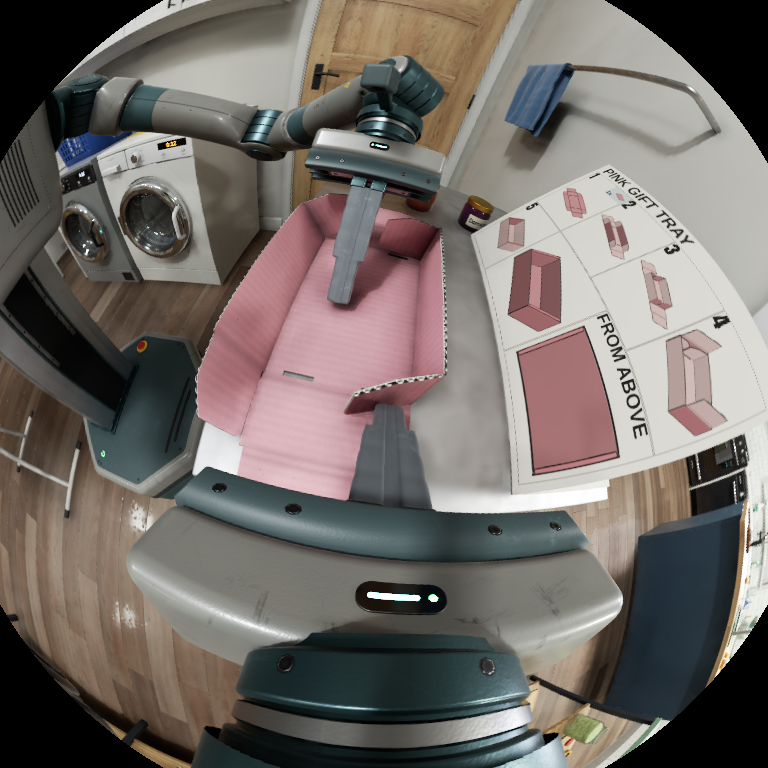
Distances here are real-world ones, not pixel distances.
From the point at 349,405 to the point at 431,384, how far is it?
2.44 inches

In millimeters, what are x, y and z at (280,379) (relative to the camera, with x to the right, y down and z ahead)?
(-89, -4, 219)

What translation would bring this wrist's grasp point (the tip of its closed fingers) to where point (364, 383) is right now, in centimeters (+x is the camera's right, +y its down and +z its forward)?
(-2.0, -2.7, 2.9)

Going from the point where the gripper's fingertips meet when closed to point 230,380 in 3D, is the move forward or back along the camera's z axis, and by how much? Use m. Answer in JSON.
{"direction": "back", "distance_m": 0.024}

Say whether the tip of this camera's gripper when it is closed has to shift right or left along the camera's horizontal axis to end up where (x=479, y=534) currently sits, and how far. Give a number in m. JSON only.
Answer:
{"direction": "right", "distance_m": 0.024}

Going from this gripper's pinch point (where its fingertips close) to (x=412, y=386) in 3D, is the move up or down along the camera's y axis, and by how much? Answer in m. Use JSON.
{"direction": "up", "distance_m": 0.025}

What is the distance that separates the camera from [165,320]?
1002mm

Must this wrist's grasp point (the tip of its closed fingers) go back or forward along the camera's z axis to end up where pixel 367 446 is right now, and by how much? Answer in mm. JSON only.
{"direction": "back", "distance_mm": 75}

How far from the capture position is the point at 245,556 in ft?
0.146

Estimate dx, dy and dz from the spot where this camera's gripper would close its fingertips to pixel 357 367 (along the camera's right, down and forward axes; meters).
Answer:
(-0.027, -0.042, 0.035)

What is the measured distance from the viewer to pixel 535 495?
22.9 cm

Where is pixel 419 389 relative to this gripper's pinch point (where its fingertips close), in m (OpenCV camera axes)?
(0.024, -0.023, -0.008)

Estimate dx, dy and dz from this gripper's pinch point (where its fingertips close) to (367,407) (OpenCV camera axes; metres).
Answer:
(-0.016, -0.009, 0.000)

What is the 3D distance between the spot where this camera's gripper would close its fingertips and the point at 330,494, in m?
0.074

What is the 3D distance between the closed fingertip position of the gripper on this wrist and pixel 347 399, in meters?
0.041

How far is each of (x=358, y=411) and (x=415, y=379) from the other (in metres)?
0.058

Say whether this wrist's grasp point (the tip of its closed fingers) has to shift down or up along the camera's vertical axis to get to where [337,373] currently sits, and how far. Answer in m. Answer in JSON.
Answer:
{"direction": "up", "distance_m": 0.036}

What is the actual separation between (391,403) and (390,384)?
43 millimetres

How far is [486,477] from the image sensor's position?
0.226 m

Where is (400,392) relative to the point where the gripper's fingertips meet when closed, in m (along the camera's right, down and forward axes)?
(0.009, -0.021, -0.014)
